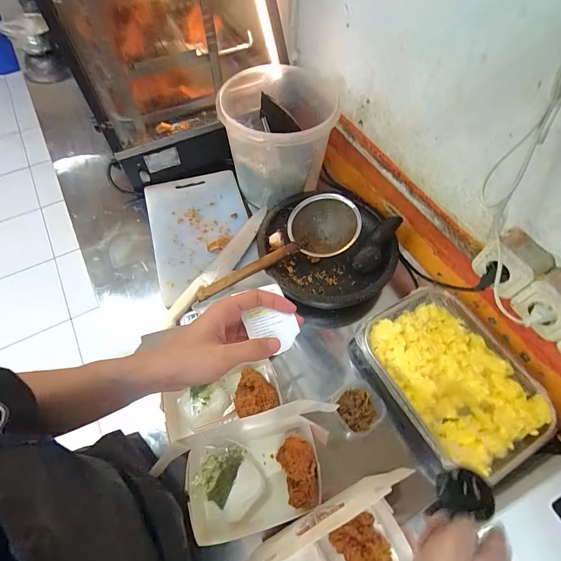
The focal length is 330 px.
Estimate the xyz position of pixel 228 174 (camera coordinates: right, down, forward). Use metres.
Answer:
(-0.136, -0.278, 0.863)

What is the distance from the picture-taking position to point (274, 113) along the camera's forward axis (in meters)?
0.753

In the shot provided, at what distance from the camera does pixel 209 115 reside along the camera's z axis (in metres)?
0.817

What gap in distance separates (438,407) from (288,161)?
0.560 m

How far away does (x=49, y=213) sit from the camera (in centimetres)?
187.9

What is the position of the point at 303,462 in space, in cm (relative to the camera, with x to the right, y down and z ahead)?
(3.4, 26.9, 48.5)

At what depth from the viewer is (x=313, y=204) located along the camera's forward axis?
2.424ft

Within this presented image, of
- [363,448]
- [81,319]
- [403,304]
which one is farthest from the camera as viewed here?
[81,319]

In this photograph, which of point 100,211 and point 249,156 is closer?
point 249,156

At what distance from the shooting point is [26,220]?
6.256ft

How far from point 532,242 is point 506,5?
318 millimetres

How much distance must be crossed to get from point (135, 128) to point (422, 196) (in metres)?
0.663

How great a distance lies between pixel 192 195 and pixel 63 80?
841 millimetres

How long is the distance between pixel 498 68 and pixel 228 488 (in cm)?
70.2

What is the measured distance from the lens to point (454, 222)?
0.603 metres

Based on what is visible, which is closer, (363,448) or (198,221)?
(198,221)

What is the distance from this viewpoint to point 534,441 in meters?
0.506

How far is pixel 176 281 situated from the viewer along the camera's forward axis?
71.2cm

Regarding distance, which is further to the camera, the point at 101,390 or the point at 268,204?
the point at 268,204

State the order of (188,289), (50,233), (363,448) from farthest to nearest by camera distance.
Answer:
(50,233), (363,448), (188,289)

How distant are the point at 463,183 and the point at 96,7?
74.7 cm

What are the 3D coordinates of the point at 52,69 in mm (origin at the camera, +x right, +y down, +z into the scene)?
(-828, -766, 1190)

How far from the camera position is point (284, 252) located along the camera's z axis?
0.677 m
